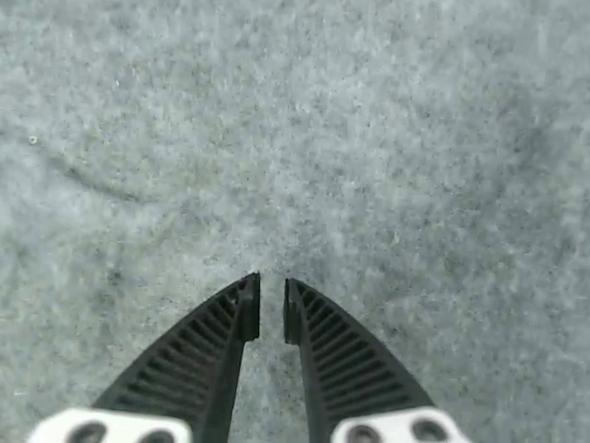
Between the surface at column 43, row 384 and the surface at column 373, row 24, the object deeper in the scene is the surface at column 373, row 24.
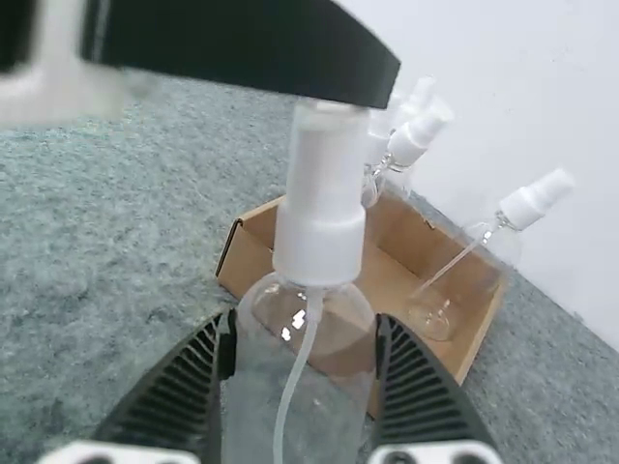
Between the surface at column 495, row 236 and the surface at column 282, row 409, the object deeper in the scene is the surface at column 495, row 236.
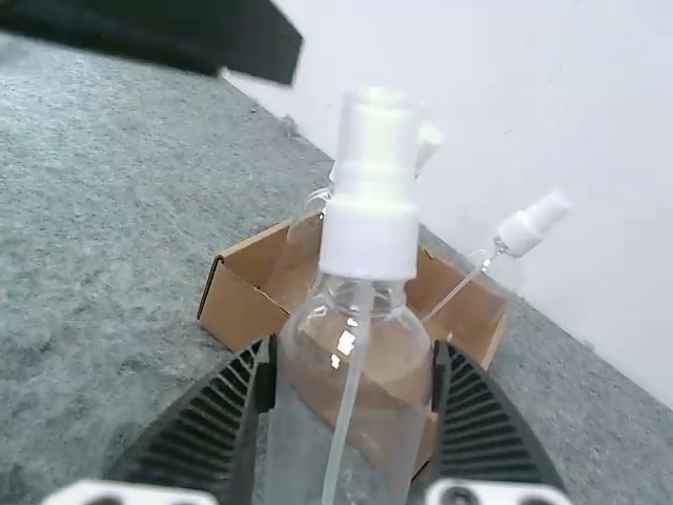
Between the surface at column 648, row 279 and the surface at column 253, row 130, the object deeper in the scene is the surface at column 253, row 130.
